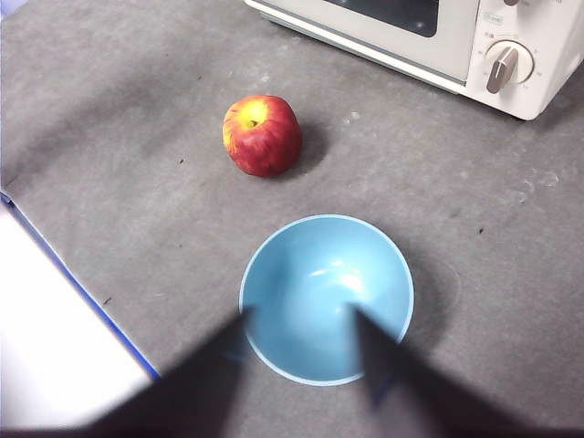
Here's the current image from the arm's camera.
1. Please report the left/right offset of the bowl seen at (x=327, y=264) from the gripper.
Estimate: 2 centimetres right.
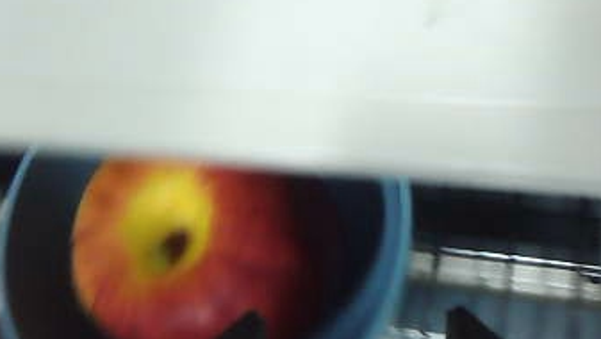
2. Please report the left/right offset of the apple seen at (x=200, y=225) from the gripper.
Estimate: 4 centimetres left.
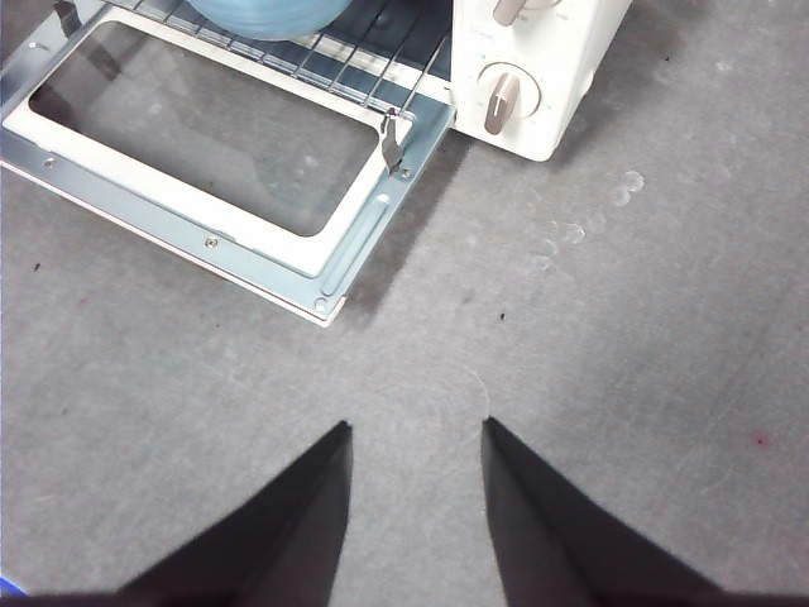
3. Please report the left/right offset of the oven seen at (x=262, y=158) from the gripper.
Estimate: 11 centimetres left.
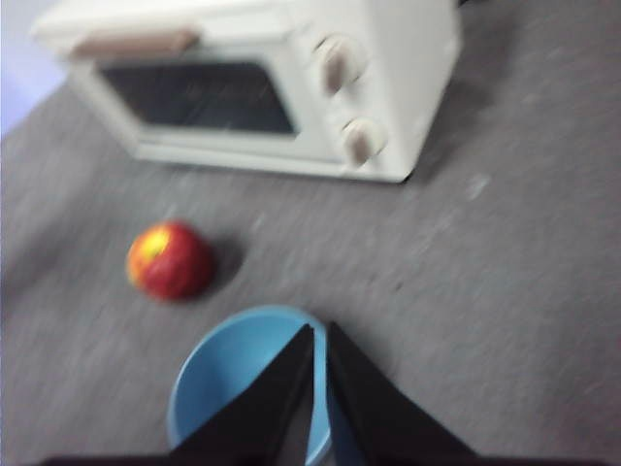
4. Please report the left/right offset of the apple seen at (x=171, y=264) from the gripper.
Estimate: 13 centimetres left.
